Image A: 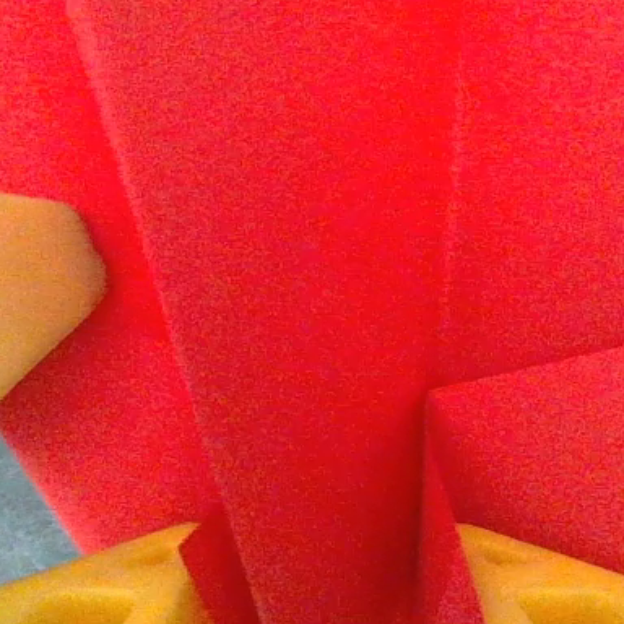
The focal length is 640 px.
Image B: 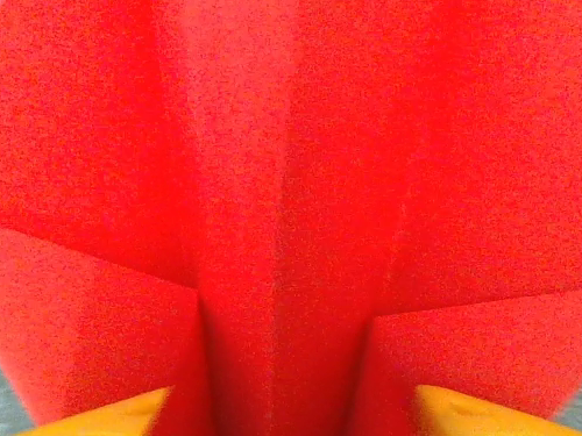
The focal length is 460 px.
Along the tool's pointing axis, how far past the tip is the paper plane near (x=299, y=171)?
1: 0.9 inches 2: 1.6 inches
1

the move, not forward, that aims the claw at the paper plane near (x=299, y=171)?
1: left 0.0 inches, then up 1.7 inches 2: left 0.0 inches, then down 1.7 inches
1

